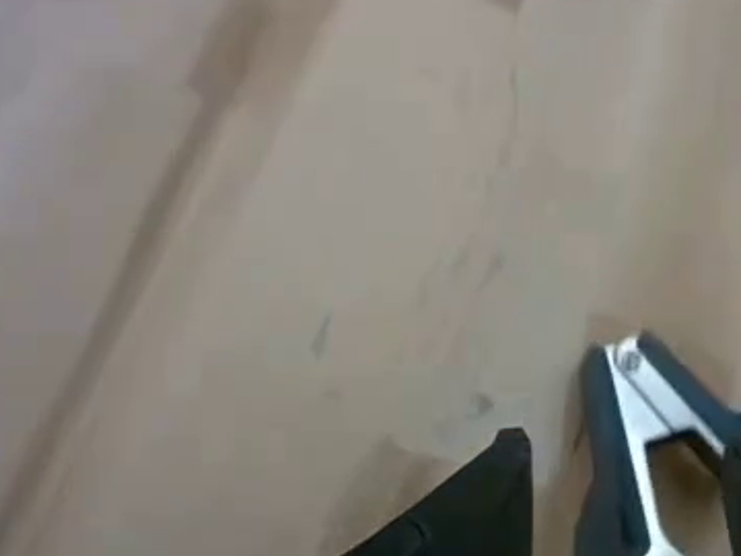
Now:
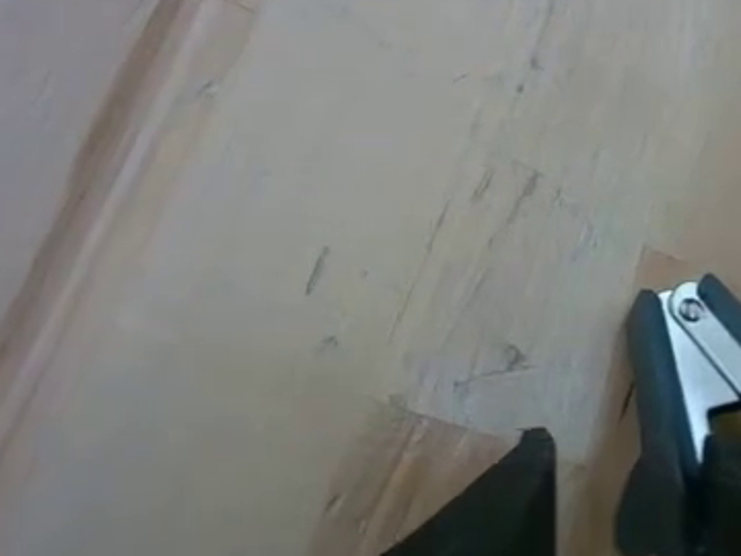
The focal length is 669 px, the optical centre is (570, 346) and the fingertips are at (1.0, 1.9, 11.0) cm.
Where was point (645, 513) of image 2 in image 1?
[593, 529]
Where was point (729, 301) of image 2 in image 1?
[662, 352]
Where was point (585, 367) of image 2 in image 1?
[544, 411]
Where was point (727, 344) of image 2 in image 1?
[661, 388]
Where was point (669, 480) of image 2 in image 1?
[616, 502]
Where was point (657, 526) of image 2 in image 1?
[607, 539]
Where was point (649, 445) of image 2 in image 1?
[599, 473]
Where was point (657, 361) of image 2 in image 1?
[603, 403]
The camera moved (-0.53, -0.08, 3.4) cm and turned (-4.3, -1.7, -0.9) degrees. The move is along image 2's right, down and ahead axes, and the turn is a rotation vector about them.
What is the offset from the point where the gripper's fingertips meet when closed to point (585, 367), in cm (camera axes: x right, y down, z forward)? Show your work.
Same point in image 1: (544, 411)
Lens distortion: small
Corrected for the turn = (544, 411) rotated by (4.3, 1.7, 0.9) degrees = (563, 360)
Disparity in x = 563 - 585 = -22 px
Pixels from centre = 563 - 570 = -7 px
Depth = (focal length * move right - pixels from centre * move ahead) / disparity = (669 * (-0.53) - (-7) * 3.4) / (-22) = (-354.57 - (-23.8)) / (-22) = -330.77 / (-22) = 15.0 cm
Right of the camera = (x - centre x) * depth / focal length = (585 - 570) * 15.0 / 669 = 0.3 cm
Down from the camera = (y - centre y) * depth / focal length = (367 - 346) * 15.0 / 669 = 0.5 cm
From the fingertips = (right, down, depth) - fingertips = (0.3, 0.5, 15.0) - (1.0, 1.9, 11.0) = (-0.7, -1.4, 4.0) cm
Is that point where the fingertips would close? no
